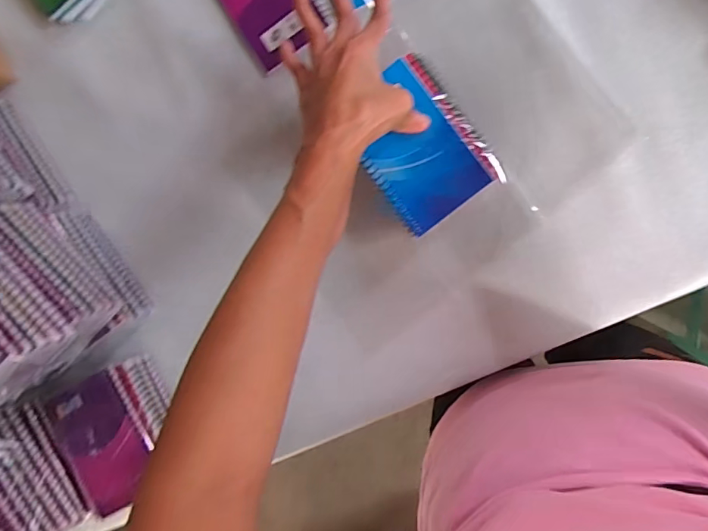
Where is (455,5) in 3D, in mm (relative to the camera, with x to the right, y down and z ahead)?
(96, -243, 413)

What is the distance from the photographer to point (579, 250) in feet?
1.35

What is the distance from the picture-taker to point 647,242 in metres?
0.39

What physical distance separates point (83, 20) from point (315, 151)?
378mm

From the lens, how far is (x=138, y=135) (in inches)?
21.19

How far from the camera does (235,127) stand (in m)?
0.51

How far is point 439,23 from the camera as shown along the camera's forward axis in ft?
1.37

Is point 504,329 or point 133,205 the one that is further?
point 133,205

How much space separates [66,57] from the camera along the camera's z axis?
0.53m

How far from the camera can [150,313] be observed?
1.804 feet

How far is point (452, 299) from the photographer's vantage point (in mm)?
466

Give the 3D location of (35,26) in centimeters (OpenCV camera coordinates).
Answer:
(-33.3, -25.7, 53.5)

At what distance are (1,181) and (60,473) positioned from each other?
11.72 inches

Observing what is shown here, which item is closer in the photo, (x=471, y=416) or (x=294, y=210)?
(x=294, y=210)

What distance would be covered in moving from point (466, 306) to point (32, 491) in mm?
455

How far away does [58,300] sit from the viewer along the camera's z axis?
17.46 inches

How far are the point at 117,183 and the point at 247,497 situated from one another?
0.40 meters

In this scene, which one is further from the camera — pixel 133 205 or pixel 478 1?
pixel 133 205

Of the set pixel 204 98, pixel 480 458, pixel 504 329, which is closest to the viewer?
pixel 480 458

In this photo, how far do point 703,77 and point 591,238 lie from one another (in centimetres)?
16.7

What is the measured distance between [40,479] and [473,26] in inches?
23.95

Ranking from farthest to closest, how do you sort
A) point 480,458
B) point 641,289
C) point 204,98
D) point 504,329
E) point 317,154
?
point 204,98, point 504,329, point 641,289, point 480,458, point 317,154

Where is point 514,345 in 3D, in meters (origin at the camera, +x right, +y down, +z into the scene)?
(0.158, 0.077, 0.447)
